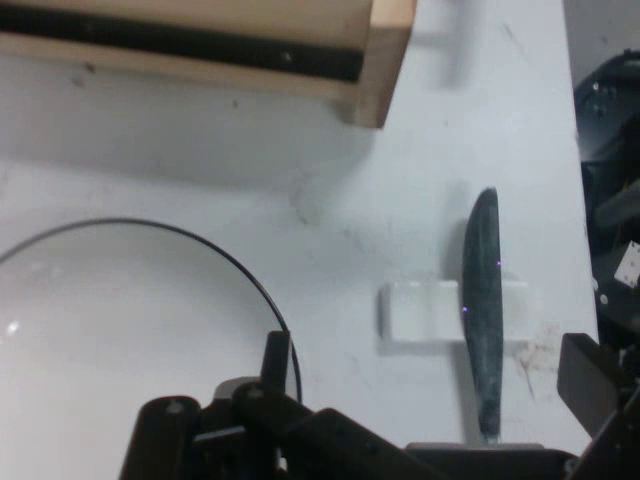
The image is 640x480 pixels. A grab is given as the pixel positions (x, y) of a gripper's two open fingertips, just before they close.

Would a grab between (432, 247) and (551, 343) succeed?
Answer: Yes

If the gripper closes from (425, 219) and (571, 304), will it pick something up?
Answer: Yes

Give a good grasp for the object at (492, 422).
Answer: [[369, 280], [550, 327]]

